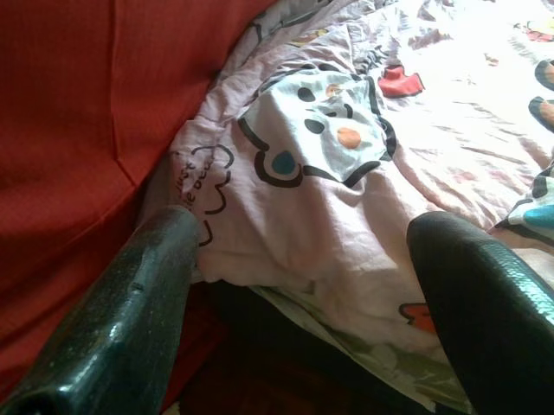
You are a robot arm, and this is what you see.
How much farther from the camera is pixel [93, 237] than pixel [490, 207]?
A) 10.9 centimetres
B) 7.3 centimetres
B
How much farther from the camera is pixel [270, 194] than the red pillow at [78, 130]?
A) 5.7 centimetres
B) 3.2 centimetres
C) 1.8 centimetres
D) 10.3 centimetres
A
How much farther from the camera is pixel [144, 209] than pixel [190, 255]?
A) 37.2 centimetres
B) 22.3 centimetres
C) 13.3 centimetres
A
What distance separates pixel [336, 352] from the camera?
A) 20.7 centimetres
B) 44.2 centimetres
B
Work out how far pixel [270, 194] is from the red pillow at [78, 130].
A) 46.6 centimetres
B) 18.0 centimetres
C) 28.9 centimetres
B
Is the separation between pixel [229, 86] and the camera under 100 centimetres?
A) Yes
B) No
A
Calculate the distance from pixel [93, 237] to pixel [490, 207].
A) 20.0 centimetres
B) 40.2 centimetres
B
